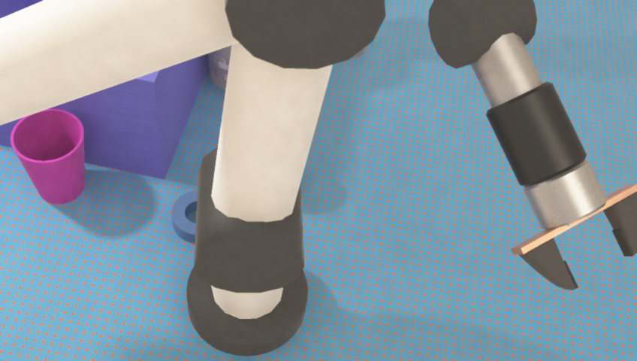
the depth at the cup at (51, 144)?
96.5 cm
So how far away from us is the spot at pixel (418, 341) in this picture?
89.9 cm
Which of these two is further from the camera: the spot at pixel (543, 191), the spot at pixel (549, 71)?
the spot at pixel (549, 71)
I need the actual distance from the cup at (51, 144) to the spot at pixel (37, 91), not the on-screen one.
37.2 cm
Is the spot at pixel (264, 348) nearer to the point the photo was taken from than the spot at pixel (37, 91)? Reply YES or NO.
NO
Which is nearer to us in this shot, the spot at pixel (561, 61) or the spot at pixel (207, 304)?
the spot at pixel (207, 304)
